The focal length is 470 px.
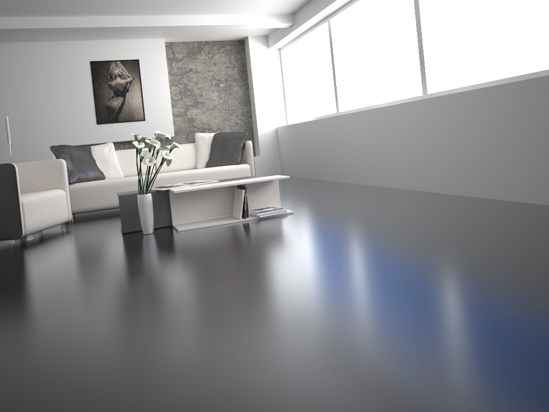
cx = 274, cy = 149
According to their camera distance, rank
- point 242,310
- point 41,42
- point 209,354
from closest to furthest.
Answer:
1. point 209,354
2. point 242,310
3. point 41,42

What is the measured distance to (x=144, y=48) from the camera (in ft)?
25.3

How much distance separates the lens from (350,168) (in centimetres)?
589

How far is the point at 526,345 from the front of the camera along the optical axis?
128 centimetres

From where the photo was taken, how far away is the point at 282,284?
2035 millimetres

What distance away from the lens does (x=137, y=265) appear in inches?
104

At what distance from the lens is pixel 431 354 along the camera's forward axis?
1.28 meters

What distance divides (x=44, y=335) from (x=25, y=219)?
94.7 inches

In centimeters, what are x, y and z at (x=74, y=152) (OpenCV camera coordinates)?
(-226, 3, 533)

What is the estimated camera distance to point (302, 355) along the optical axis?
1351 mm

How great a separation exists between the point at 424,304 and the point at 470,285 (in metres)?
0.27

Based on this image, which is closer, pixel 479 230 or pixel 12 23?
pixel 479 230

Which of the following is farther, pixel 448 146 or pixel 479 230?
pixel 448 146

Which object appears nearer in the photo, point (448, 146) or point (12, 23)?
point (448, 146)

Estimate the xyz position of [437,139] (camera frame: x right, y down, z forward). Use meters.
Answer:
(1.47, -0.09, 4.24)

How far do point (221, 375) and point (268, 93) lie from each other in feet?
23.8

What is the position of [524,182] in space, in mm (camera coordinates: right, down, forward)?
(1789, 235, 3376)

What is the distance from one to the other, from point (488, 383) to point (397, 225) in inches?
76.8

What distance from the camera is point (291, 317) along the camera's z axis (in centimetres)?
165

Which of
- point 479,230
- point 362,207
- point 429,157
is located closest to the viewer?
point 479,230

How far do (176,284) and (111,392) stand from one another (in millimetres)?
955

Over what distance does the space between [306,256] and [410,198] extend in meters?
1.95

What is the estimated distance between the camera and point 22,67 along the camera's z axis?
714 cm
